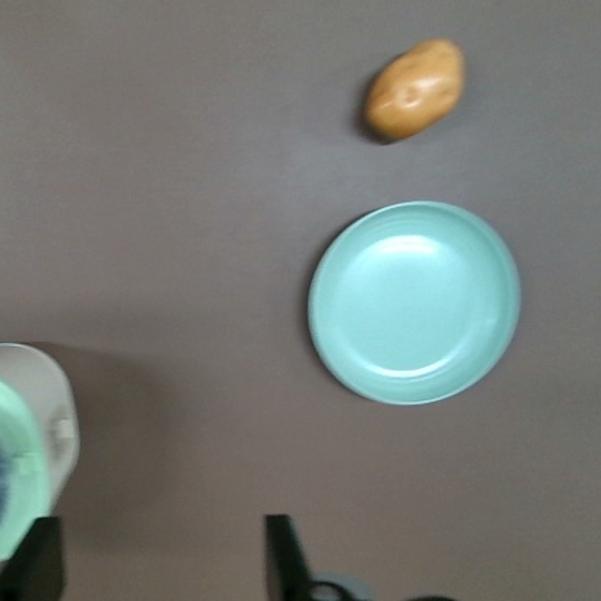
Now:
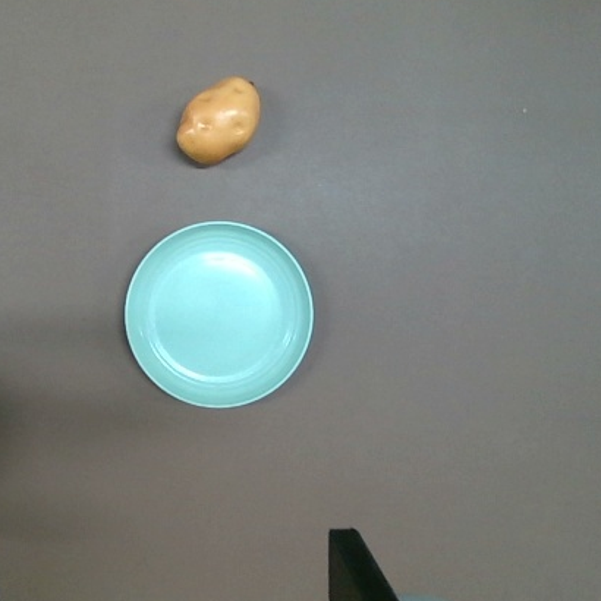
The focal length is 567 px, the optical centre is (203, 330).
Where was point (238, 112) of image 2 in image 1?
[444, 78]
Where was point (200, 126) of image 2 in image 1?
[402, 97]
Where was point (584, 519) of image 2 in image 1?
out of view
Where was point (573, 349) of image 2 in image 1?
out of view
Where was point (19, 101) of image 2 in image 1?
[185, 80]
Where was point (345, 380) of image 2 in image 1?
[544, 369]
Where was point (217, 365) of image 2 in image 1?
[407, 359]
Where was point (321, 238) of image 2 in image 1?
[519, 215]
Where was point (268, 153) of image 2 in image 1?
[461, 123]
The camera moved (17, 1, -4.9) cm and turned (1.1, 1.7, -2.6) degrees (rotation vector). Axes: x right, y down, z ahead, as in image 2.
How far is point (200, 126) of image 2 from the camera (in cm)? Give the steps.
In image 1: (402, 97)
Lens distortion: small
Corrected for the turn = (402, 97) rotated by (-1.1, -1.7, 2.6) degrees = (392, 121)
Parallax in x = 392 − 200 = 192 px
Pixels from centre = 392 − 203 = 189 px
Depth = (focal length × move right − pixels from centre × move ahead) / parallax = (567 × 17 − 189 × (-4.9)) / 192 = (9639 − (-926.1)) / 192 = 10565.1 / 192 = 55.0 cm
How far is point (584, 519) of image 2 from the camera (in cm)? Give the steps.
In image 1: out of view, so can't triangulate
Depth ≈ 64.8 cm
